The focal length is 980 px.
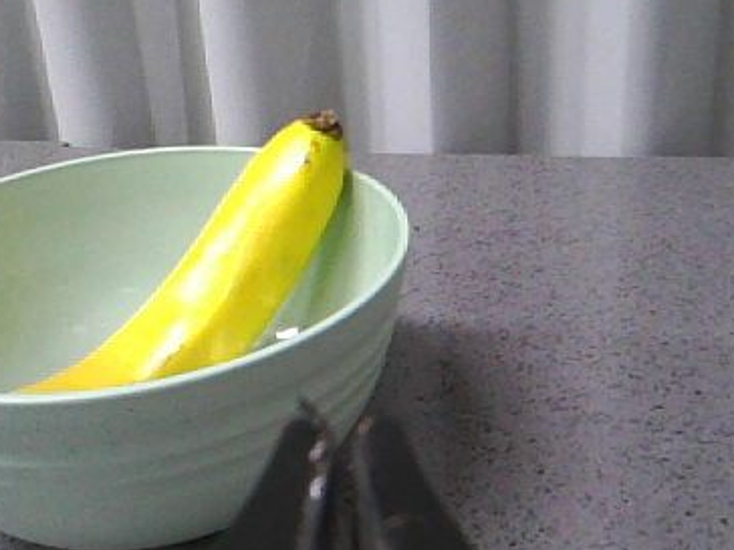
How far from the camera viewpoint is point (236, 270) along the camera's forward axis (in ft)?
1.21

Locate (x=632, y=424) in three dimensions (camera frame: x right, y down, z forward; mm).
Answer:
(105, 59, 401)

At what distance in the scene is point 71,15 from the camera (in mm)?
723

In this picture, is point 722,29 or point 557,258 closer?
point 557,258

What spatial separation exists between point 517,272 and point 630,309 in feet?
0.21

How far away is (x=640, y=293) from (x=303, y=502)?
0.43m

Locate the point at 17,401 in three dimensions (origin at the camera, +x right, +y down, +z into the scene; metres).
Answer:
(-0.090, 0.033, 0.255)

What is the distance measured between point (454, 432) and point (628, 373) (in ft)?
0.28

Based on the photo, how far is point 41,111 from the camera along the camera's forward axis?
0.79m

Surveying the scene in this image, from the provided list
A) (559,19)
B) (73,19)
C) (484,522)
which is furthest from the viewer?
(73,19)

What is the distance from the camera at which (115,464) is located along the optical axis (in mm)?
270

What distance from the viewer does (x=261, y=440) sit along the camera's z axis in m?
0.29

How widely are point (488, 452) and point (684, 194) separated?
0.29m

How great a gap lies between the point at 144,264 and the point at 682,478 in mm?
234

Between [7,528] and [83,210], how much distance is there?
0.521 feet

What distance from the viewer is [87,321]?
42.0 cm

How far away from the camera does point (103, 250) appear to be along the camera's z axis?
1.399 feet

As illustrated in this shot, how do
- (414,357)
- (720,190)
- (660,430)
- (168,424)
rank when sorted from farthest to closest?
(720,190)
(414,357)
(660,430)
(168,424)

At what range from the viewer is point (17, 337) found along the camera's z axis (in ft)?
1.31

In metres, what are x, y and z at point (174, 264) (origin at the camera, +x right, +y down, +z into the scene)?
(-0.084, -0.004, 0.429)

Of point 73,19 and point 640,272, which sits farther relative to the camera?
point 73,19

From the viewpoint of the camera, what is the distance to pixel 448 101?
2.253 ft

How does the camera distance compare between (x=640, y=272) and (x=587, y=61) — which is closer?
(x=640, y=272)
